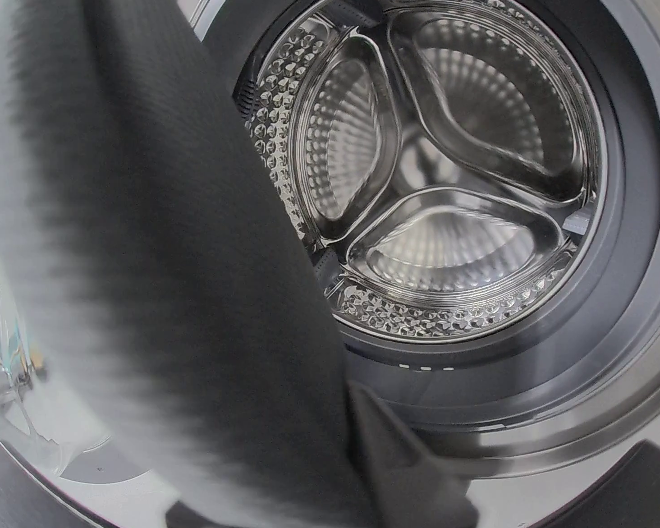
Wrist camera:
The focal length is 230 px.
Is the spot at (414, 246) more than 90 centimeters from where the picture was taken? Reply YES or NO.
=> NO.
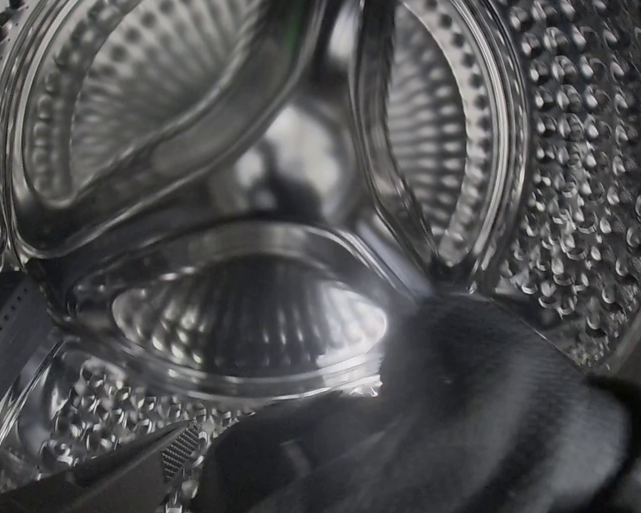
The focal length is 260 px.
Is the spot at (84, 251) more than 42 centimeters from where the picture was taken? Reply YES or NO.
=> NO.
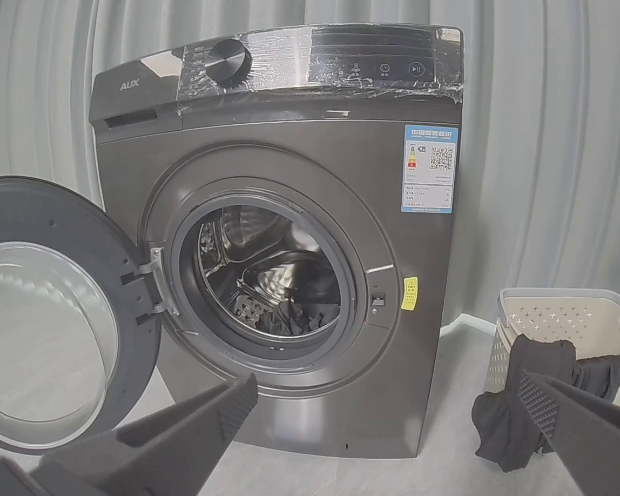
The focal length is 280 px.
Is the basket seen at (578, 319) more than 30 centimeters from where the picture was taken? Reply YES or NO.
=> YES.
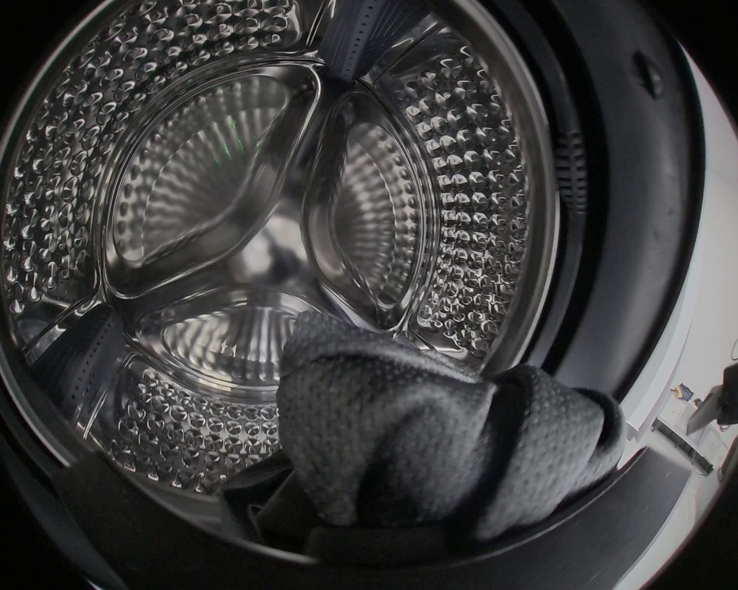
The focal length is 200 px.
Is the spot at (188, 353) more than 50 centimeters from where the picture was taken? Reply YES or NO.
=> NO.
